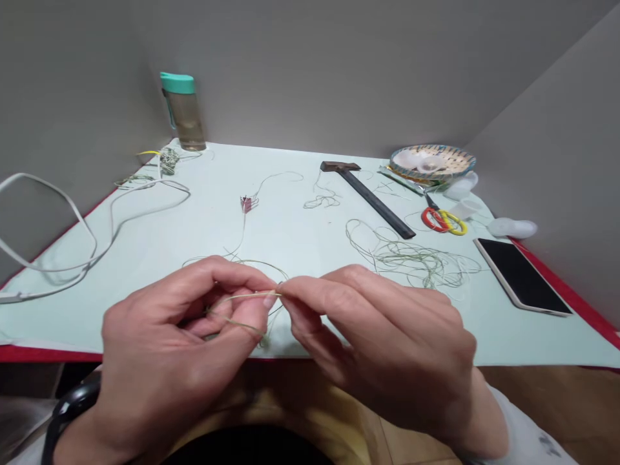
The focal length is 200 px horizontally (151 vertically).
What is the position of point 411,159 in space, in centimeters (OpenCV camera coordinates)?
(24.6, -23.8, 54.3)

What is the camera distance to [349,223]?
39.8cm

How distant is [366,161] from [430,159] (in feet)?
0.534

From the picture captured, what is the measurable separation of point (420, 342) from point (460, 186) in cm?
59.4

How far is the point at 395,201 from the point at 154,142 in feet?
1.969

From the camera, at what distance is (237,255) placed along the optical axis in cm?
28.9

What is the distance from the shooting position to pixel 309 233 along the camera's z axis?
0.351m

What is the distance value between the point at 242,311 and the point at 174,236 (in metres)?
0.258

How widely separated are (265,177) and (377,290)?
43.2 centimetres

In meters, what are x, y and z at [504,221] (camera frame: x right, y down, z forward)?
(0.383, -0.029, 0.467)

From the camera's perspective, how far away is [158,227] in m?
0.291

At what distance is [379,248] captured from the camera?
0.363 metres

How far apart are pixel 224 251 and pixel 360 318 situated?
0.254 m

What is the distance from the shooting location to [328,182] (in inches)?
19.31

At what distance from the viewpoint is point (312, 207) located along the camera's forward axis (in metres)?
0.408

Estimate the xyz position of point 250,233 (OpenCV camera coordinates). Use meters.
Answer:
(-0.098, 0.003, 0.320)

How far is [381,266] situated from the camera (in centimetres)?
33.5

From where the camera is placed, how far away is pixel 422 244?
0.402 m
